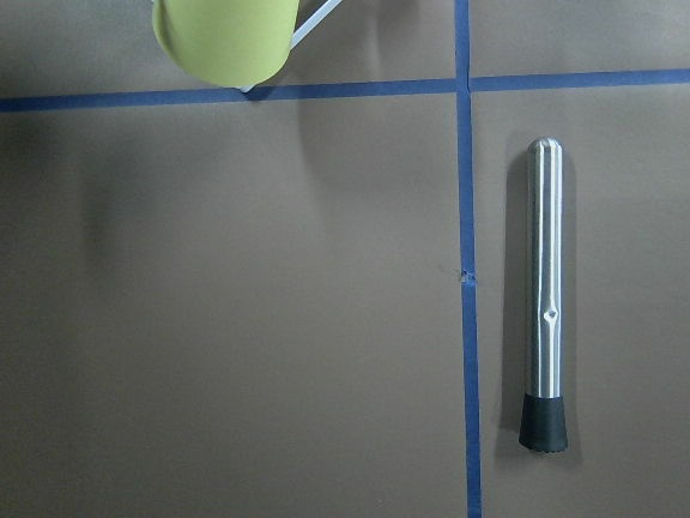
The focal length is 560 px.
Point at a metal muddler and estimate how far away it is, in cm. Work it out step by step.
Position in the image: (544, 431)
Edges: (543, 138), (543, 451)
Span in the image = 451 - 138 = 313 px
Real span ~ 20.6 cm
Distance from the camera = focal length * real span / span in the image = 560 * 20.6 / 313 = 36.9 cm
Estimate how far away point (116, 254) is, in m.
0.401
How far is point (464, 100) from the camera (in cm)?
38.8
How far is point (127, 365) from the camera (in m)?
0.402
